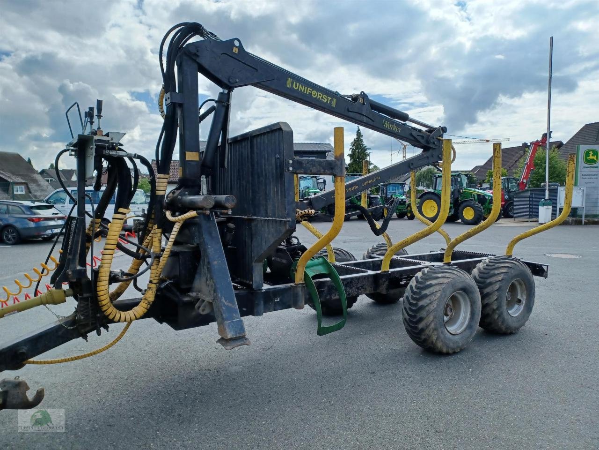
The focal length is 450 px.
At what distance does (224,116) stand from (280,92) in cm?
61

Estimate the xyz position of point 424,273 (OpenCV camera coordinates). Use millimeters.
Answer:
(1255, 490, 4488)

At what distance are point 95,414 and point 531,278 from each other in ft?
15.5

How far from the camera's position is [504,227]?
19.5 m

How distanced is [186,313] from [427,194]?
67.3ft

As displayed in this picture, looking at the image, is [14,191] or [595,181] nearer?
[595,181]

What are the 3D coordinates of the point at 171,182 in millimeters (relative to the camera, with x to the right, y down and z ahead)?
(-1363, -453, 4785)

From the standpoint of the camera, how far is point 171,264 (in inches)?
142

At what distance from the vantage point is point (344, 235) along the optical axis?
54.2 feet

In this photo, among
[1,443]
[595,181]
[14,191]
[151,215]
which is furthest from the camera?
[14,191]

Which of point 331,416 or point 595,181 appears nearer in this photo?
point 331,416

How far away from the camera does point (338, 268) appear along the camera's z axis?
534 cm

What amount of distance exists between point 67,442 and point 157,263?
1.30 metres

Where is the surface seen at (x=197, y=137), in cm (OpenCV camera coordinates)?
(-83, -71, 363)

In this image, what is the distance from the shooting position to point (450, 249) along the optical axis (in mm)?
5473

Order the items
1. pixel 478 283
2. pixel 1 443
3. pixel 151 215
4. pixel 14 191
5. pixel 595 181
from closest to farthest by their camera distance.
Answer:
pixel 1 443
pixel 151 215
pixel 478 283
pixel 595 181
pixel 14 191

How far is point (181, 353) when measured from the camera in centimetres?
456

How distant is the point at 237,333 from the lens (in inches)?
122

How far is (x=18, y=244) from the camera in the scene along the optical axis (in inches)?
569

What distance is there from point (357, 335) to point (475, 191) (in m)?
19.4

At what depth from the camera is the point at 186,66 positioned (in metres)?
3.55

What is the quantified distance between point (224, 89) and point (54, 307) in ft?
15.3

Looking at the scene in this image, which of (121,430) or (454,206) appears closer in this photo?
(121,430)
